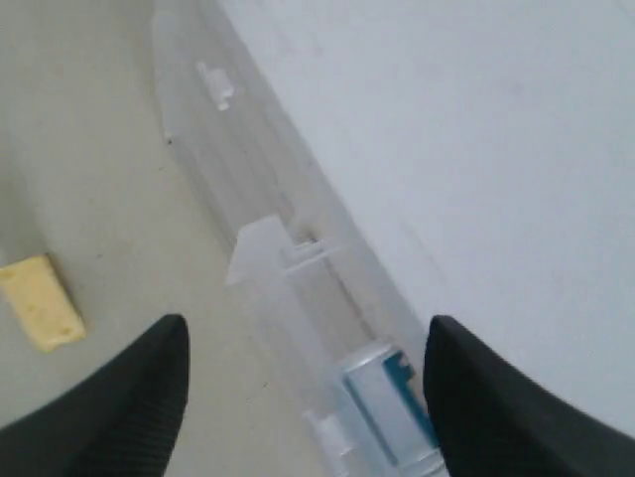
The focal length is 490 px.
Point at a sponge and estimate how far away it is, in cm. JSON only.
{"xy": [34, 290], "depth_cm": 34.1}
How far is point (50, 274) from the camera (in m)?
0.343
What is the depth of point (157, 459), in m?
0.096
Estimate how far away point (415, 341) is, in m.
0.184
